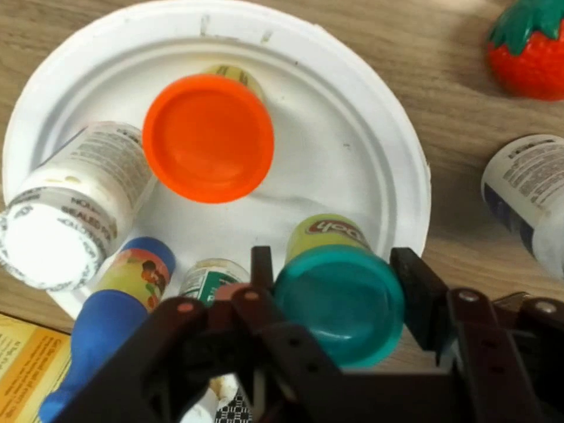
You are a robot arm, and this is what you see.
Input: Width across the orange-lidded tub, please.
Output: around 2.0 inches
Input: distance the orange-lidded tub @ [208, 138] and the teal lid @ [338, 308]
Output: around 3.2 inches
Input: Determine whether the green-labelled white bottle @ [214, 276] or the orange-lidded tub is closer to the camera.
Output: the orange-lidded tub
Input: I want to know how far the teal lid is from the camera.
Output: around 6.3 inches
